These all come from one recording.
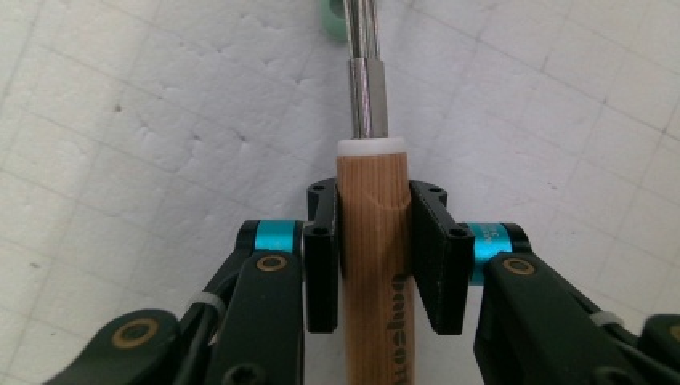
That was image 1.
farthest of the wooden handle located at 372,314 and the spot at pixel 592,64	The spot at pixel 592,64
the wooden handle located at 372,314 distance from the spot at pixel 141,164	3 inches
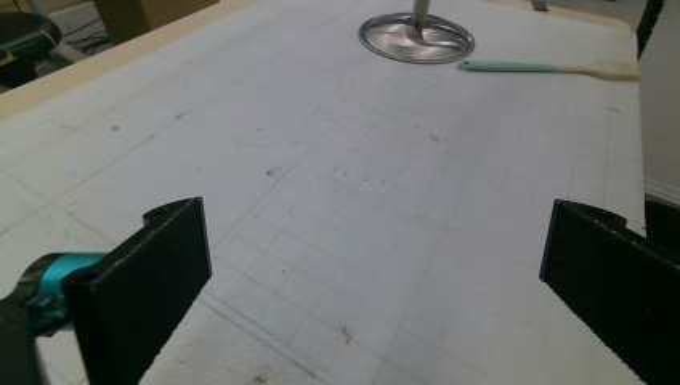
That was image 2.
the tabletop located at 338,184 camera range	11 inches
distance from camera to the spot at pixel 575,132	13 inches
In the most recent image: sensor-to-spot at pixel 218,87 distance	14 inches
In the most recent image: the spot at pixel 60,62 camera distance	56 inches
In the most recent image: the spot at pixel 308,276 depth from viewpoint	8 inches
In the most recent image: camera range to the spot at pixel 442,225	10 inches
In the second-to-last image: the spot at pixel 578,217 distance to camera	5 inches
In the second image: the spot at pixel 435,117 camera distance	13 inches
